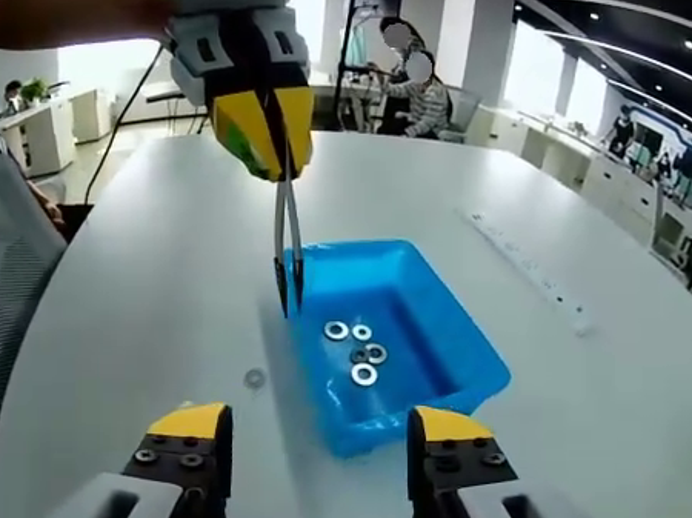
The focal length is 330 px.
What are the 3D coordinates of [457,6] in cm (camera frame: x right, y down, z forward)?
(154.6, -333.1, 317.1)

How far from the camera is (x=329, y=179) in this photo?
54.1 cm

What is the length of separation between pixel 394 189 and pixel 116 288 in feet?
1.448

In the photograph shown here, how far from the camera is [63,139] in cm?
221.2

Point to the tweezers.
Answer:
(280,234)

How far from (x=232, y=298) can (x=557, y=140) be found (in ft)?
10.761

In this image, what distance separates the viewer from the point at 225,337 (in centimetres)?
24.4

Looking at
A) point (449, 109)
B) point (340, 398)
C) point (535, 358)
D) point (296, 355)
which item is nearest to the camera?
point (340, 398)

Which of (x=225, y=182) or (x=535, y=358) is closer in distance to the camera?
(x=535, y=358)

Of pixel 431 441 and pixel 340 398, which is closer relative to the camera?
pixel 431 441

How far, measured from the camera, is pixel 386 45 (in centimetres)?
194.8

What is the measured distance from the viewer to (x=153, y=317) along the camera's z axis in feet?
0.800

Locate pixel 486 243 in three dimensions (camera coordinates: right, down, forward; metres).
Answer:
(0.203, -0.022, 0.438)

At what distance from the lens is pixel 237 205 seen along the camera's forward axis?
1.395 ft

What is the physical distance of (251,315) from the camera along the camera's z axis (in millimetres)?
268

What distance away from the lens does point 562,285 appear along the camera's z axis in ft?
1.238

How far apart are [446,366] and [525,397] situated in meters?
0.081

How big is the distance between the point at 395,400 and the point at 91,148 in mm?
4214
